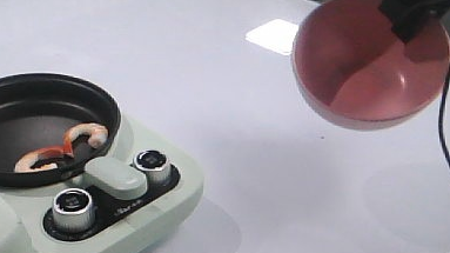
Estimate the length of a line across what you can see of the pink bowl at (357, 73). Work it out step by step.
Actual size: about 13.0 cm
Opposite edges: (301, 27), (433, 96)
Size in pixels = sqrt((433 - 301)^2 + (96 - 27)^2) = 149 px
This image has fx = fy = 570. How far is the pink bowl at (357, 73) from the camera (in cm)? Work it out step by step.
Depth = focal length * actual size / size in pixels = 570 * 13.0 / 149 = 49.7 cm
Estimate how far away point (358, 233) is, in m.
0.550
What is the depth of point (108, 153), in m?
0.539
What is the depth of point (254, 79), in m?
0.763
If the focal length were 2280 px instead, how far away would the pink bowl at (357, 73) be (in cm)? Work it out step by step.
Depth = focal length * actual size / size in pixels = 2280 * 13.0 / 149 = 198.9 cm
